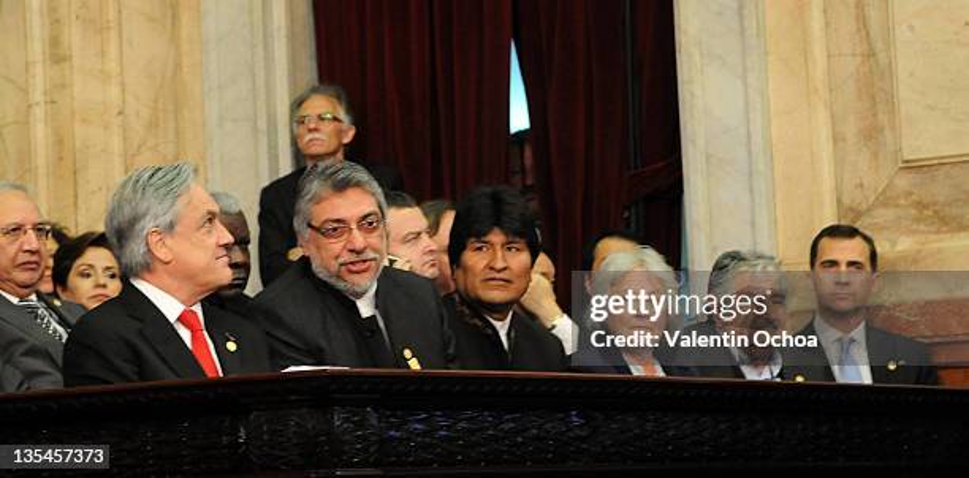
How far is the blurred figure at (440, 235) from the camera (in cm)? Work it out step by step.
Edge pixels: (432, 199), (452, 291)
True span ≈ 31.9 cm
Apparent span = √((452 − 432)² + (291 − 199)²) = 94 px
Focal length ≈ 2020 px
Distance = focal length × true span / apparent span = 2020 × 31.9 / 94 = 685.5 cm
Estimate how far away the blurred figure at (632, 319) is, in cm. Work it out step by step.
Edge pixels: (639, 245), (639, 375)
True span ≈ 28.4 cm
Apparent span = 375 − 245 = 130 px
Distance = focal length × true span / apparent span = 2020 × 28.4 / 130 = 441.3 cm
